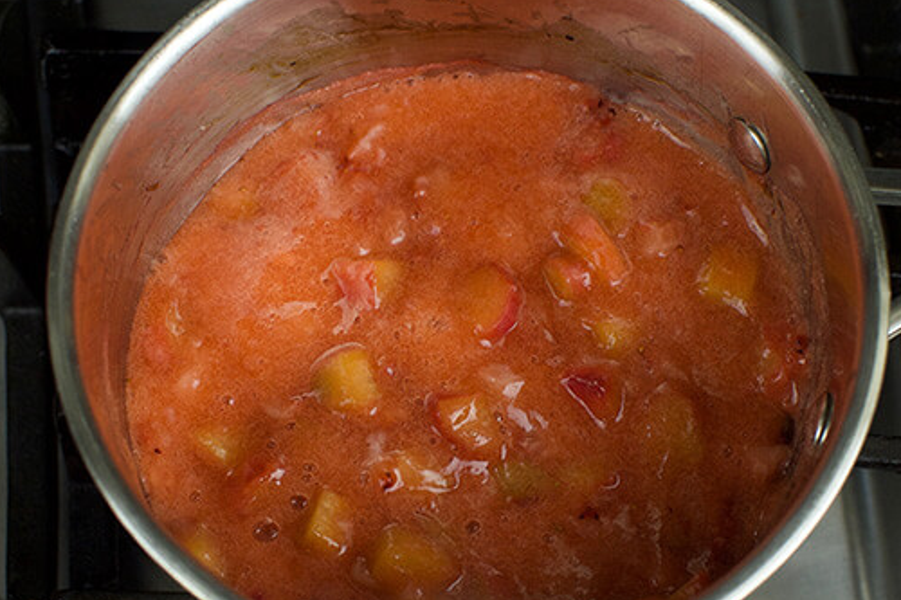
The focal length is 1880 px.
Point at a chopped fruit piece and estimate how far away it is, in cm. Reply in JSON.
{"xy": [411, 561], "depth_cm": 43.6}
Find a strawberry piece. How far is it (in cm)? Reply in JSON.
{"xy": [491, 301], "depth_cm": 45.7}
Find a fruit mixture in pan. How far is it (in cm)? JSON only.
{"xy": [469, 368], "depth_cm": 45.8}
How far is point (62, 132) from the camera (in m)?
0.476
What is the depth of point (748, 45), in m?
0.421
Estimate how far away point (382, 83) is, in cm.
48.3
